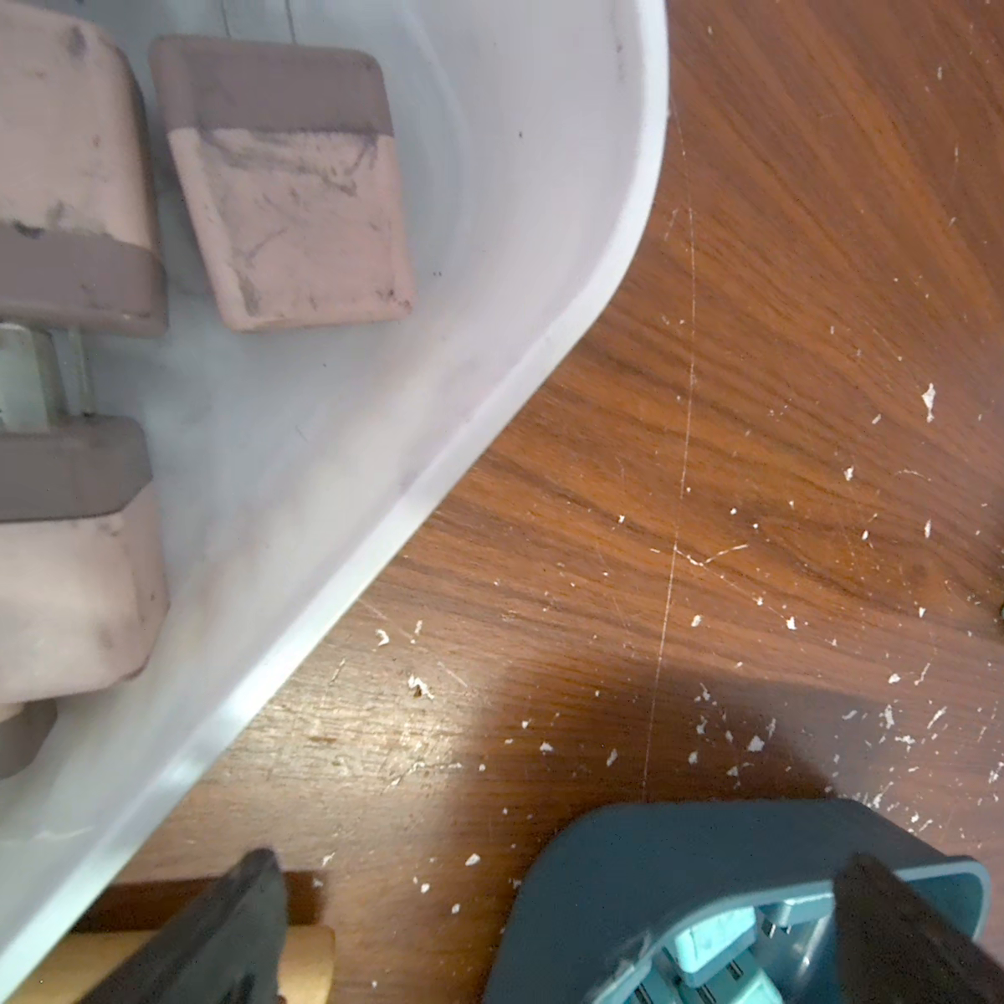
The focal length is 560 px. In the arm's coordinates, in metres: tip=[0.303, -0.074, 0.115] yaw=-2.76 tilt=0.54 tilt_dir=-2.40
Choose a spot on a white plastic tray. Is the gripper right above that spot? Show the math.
White plastic tray: at (315, 433)
Spot straight below the gripper: (406, 625)
Gap right in the image ≈ -0.020 m
Gap up in the image ≈ 0.057 m
Image right, in the arm's axes = (cos(yaw), sin(yaw)) = (cos(-2.76), sin(-2.76)) = (-0.928, -0.372)
Image up, in the arm's axes = (-sin(yaw), cos(yaw)) = (0.372, -0.928)
Move = gap right * image right + gap up * image up = -0.020 * (-0.928, -0.372) + 0.057 * (0.372, -0.928) = (0.040, -0.045) m
New position = tip + move = (0.303, -0.074) + (0.040, -0.045) = (0.343, -0.119) m
Distance to move = sqrt(0.040^2 + (-0.045)^2) = 0.060 m
Lined up (within 0.02 m)? 0.060 >= 0.02, so no
